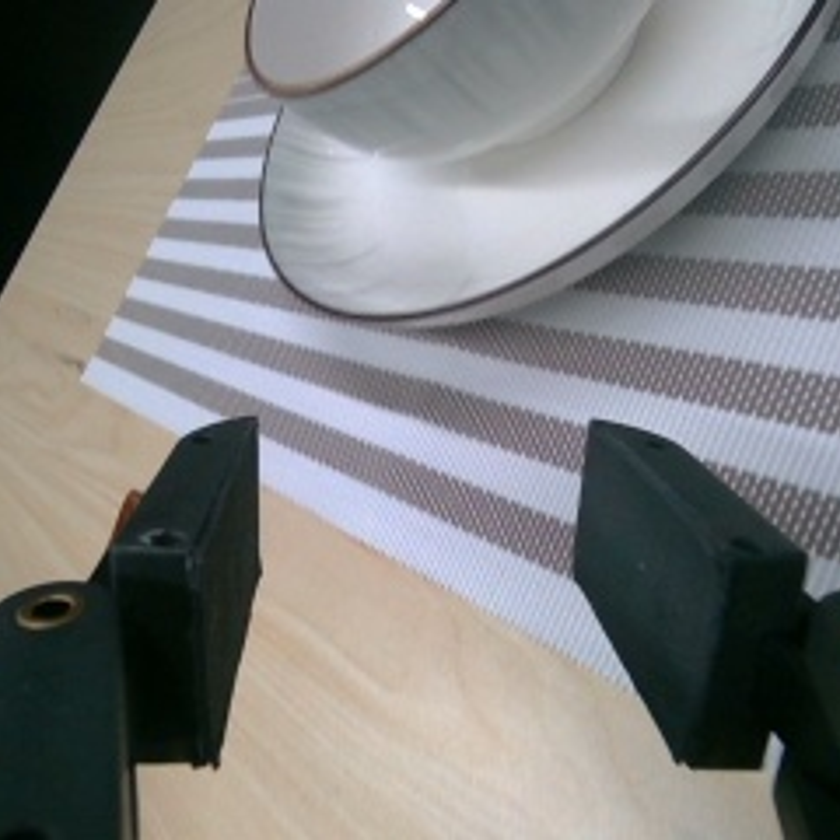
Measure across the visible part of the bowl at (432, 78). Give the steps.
Real size: about 9.0 cm
Edge pixels: (257, 80), (610, 80)
Size in pixels = 610 - 257 = 353 px
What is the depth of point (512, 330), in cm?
20.4
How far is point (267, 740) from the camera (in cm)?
21.0
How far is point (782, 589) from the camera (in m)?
0.068
